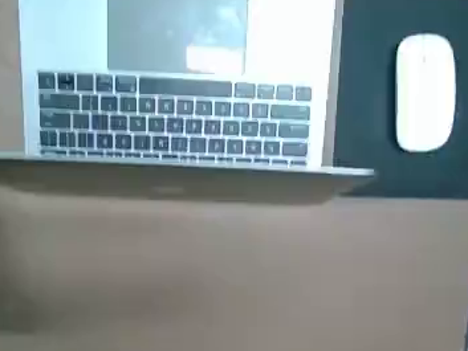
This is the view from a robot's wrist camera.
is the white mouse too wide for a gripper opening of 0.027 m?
Yes
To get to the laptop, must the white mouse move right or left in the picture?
left
